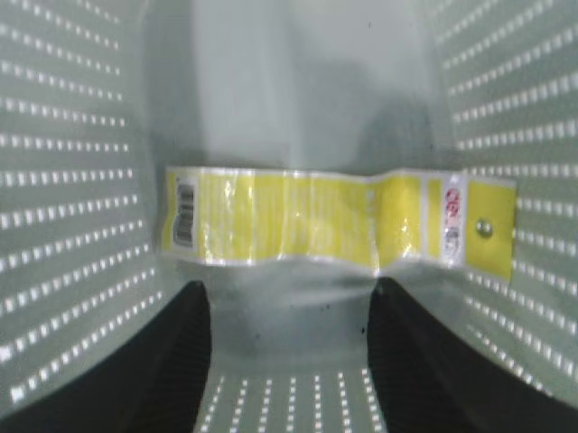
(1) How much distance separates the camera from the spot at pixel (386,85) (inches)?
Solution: around 7.1 in
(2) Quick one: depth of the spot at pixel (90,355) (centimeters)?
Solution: around 14.1 cm
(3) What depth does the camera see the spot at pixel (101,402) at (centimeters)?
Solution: around 6.6 cm
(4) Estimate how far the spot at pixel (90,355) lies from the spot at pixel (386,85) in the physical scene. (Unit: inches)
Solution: around 5.7 in
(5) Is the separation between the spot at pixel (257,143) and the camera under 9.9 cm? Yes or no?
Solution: no
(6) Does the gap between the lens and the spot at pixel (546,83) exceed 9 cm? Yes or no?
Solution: yes
